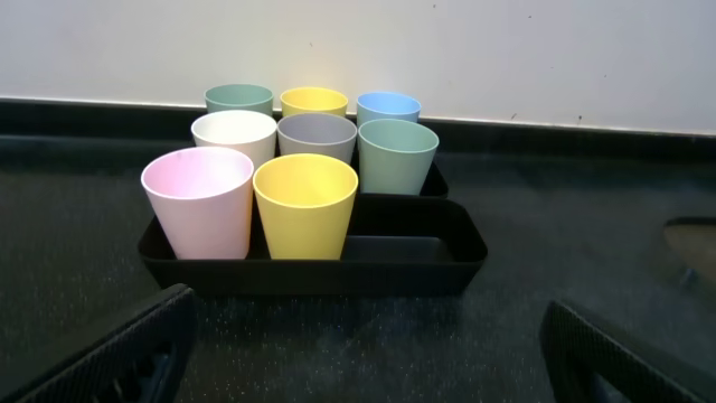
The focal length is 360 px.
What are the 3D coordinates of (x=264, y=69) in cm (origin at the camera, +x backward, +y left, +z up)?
(-44.6, 10.5, 16.3)

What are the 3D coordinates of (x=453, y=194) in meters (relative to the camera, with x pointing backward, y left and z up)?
(-0.429, -0.123, 0.010)

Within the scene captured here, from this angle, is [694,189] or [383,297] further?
[694,189]

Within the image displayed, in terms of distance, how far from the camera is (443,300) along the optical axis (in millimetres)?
290

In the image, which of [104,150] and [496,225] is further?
[104,150]

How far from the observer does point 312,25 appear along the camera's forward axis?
42.3 centimetres

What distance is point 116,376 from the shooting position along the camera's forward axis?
6.8 centimetres

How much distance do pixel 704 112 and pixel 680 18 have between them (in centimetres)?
16.2

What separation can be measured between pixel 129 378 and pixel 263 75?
16.87 inches

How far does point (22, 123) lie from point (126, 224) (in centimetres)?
26.0

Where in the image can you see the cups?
[304, 207]

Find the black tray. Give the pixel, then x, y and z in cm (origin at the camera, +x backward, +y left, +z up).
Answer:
[313,275], at (-26.7, 2.7, -5.4)

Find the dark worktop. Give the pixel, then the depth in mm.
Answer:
[582, 191], 465 mm

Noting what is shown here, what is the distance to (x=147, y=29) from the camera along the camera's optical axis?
1.364 feet

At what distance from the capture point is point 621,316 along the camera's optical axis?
29.3 centimetres

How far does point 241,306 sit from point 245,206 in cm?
7.4

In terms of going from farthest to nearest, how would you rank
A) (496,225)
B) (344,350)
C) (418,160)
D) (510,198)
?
(510,198) → (496,225) → (418,160) → (344,350)

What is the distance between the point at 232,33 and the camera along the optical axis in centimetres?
42.2

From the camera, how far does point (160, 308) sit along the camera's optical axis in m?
0.084

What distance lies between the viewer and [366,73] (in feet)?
1.499
